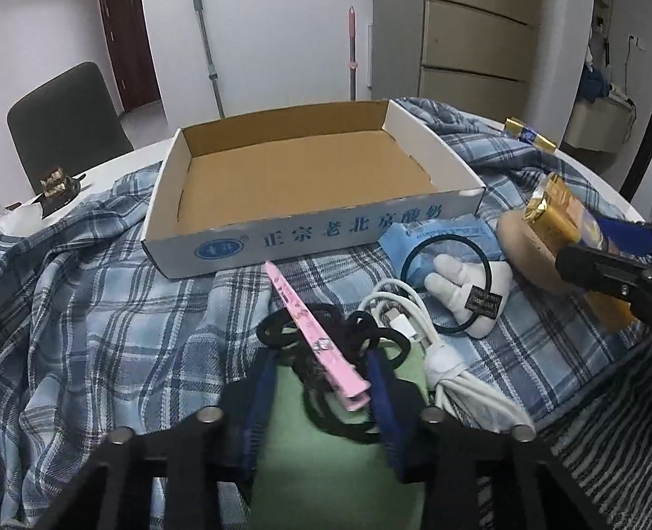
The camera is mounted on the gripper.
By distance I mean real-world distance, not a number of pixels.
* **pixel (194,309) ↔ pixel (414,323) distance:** 13 cm
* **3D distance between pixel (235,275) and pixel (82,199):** 30 cm
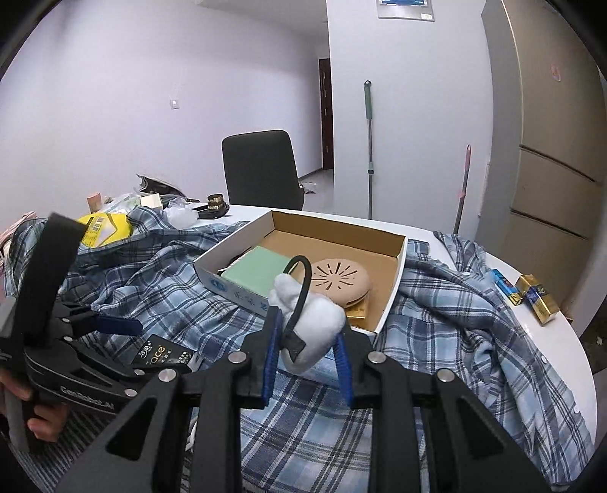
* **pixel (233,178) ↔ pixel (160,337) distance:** 107 cm
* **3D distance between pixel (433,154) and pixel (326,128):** 317 cm
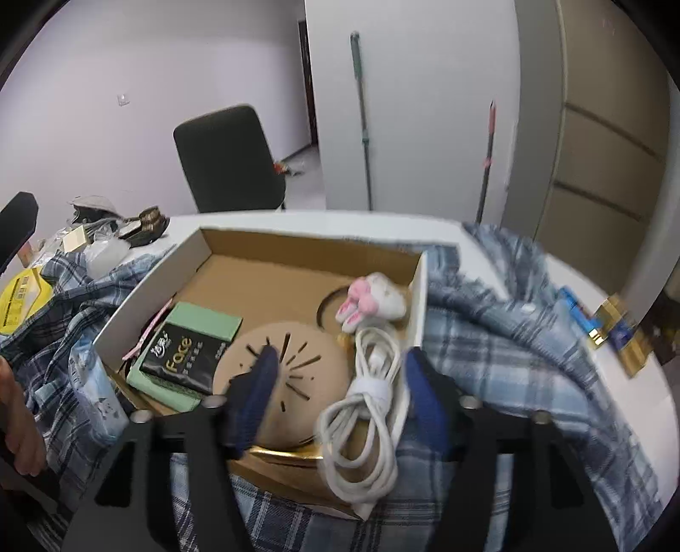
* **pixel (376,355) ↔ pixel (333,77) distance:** 126 cm
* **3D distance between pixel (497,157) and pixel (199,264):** 125 cm
